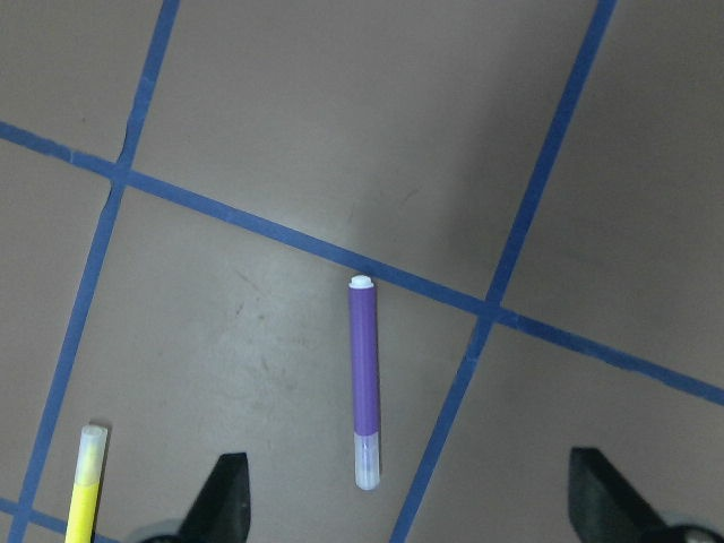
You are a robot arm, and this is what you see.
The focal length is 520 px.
The approach-axis offset between the TCP and the purple pen at (363, 302) is 162 millimetres.
The end effector points straight at the purple pen at (363, 302) after shifting 15 millimetres left and 22 millimetres up.
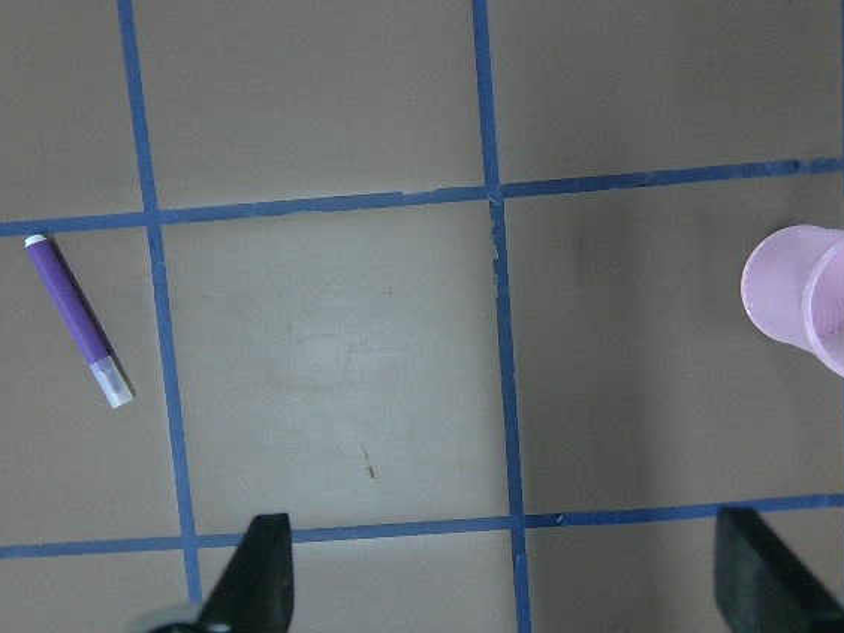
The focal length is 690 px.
The approach-axis offset between the TCP and the purple pen at (54, 274) is 331 millimetres.
The end effector points straight at the purple pen at (54, 274) after shifting 291 millimetres left and 21 millimetres up.
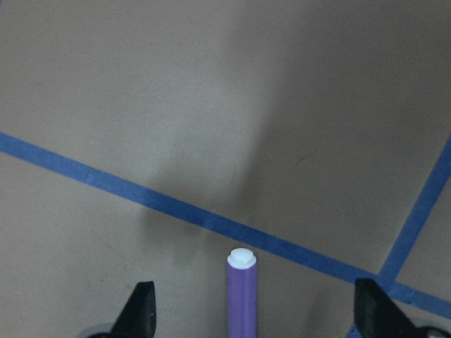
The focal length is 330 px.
The approach-axis offset between the TCP and the purple pen at (242, 260) is 13 millimetres.
The end effector points straight at the purple pen at (242, 260) after shifting 5 millimetres left and 8 millimetres up.
